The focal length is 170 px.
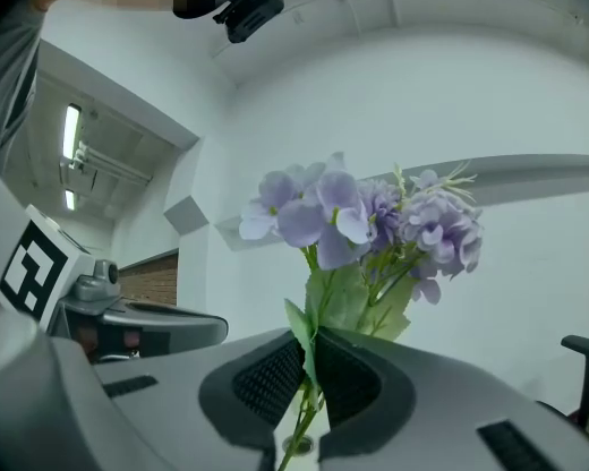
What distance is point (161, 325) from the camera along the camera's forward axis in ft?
0.293

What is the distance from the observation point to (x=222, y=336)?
0.434ft

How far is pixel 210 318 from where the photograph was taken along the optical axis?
0.426ft

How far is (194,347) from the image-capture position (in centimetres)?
11.0
